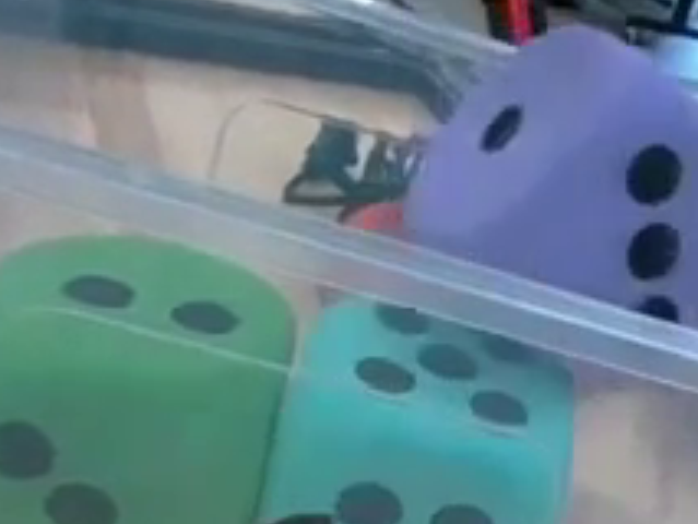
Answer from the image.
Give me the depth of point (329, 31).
Close to 378 mm.

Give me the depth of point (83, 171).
Close to 220 mm.

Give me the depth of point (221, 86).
Close to 393 mm.

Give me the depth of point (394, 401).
Close to 236 mm.

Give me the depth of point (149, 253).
Close to 231 mm.

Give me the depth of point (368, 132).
Close to 390 mm.

